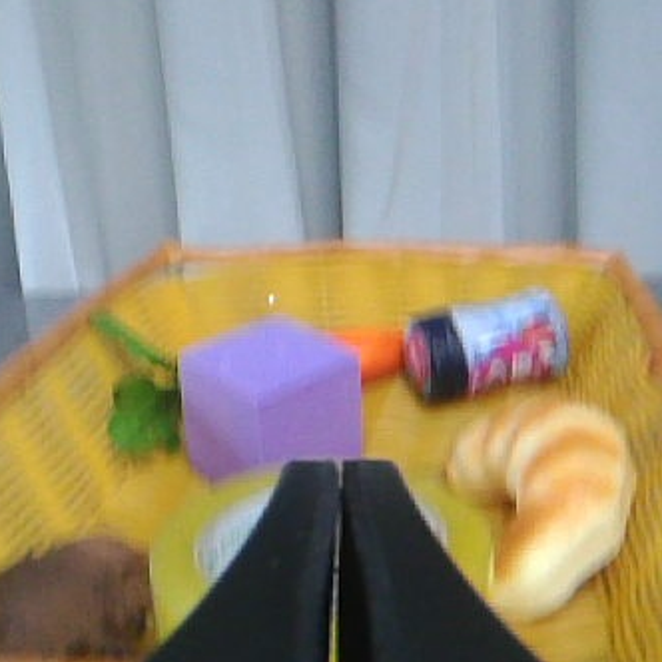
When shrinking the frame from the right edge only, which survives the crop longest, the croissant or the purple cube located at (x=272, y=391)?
The purple cube.
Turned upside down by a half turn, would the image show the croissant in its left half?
Yes.
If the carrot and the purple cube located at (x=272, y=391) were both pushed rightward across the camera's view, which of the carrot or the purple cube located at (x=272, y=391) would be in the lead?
The carrot.
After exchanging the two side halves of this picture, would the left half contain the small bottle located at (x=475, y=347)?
Yes.
